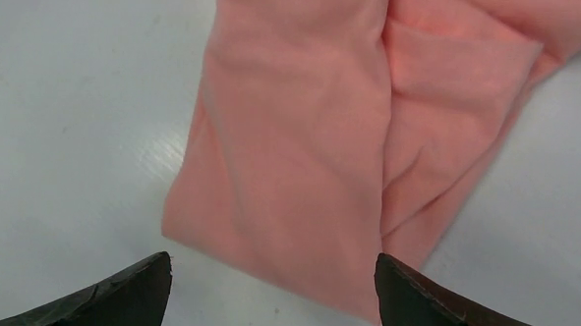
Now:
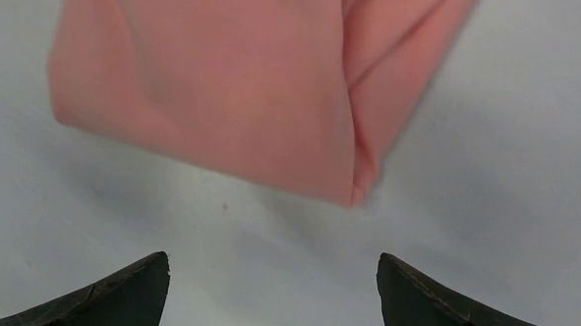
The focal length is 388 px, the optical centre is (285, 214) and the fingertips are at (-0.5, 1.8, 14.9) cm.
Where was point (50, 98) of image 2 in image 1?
[162, 219]
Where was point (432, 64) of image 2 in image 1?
[443, 227]
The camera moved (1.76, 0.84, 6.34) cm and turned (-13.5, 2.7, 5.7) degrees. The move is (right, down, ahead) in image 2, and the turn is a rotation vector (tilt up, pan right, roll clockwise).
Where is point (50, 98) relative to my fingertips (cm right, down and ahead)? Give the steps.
In image 1: (162, 219)
Lens distortion: small
Without the rotation = (162, 219) rotated by (13.5, -2.7, -5.7) degrees = (135, 139)
Shift in x = 135 - 50 = 85 px
Pixels from centre = 135 - 285 = -150 px
Depth = (focal length * move right - pixels from centre * move ahead) / shift = (388 * 1.76 - (-150) * 6.34) / 85 = (682.88 - (-951)) / 85 = 1633.88 / 85 = 19.2 cm
Right of the camera: about -11.8 cm
Down from the camera: about -5.8 cm
Offset = (right, down, depth) - fingertips = (-11.8, -5.8, 19.2) - (-0.5, 1.8, 14.9) = (-11.3, -7.6, 4.3) cm
Between the fingers? no
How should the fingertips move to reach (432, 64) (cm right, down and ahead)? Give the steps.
In image 1: (443, 227)
Lens distortion: small
Without the rotation = (443, 227) rotated by (13.5, -2.7, -5.7) degrees = (422, 120)
Shift in y = 120 - 64 = 56 px
Pixels from centre = 120 - 214 = -94 px
Depth = (focal length * move down - pixels from centre * move ahead) / shift = (388 * 0.84 - (-94) * 6.34) / 56 = (325.92 - (-595.96)) / 56 = 921.88 / 56 = 16.5 cm
Right of the camera = (x - centre x) * depth / focal length = (432 - 285) * 16.5 / 388 = 6.3 cm
Down from the camera = (y - centre y) * depth / focal length = (64 - 214) * 16.5 / 388 = -6.4 cm
Offset = (right, down, depth) - fingertips = (6.3, -6.4, 16.5) - (-0.5, 1.8, 14.9) = (6.8, -8.2, 1.6) cm
Between the fingers? no
